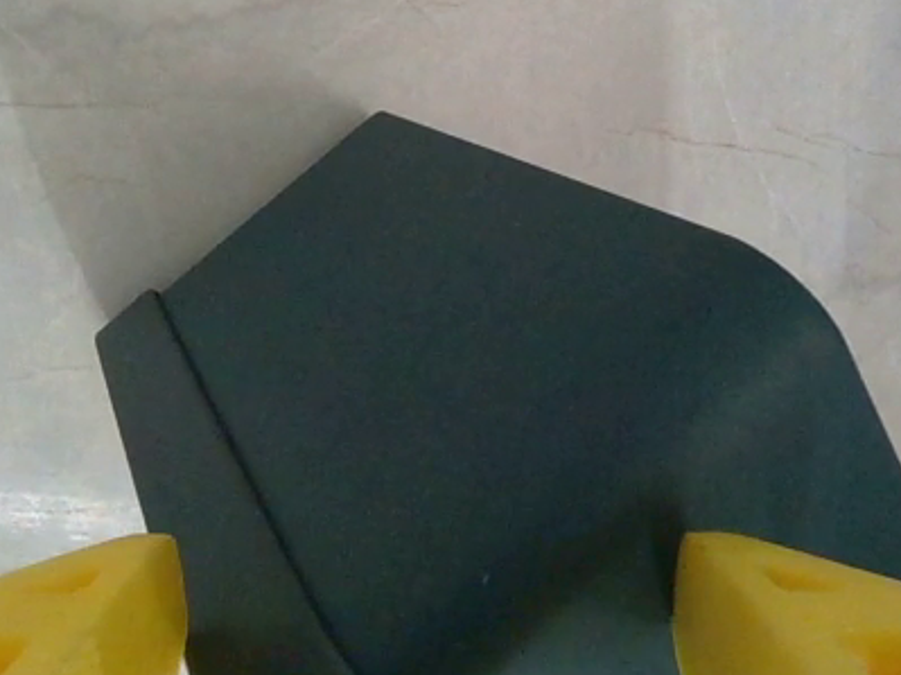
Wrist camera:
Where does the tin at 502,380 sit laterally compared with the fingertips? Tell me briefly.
Estimate: 0.3 inches right.
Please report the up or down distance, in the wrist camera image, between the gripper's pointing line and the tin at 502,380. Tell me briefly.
Target offset 0.6 inches up.
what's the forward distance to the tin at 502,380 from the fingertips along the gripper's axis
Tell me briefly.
Looks like 0.6 inches.
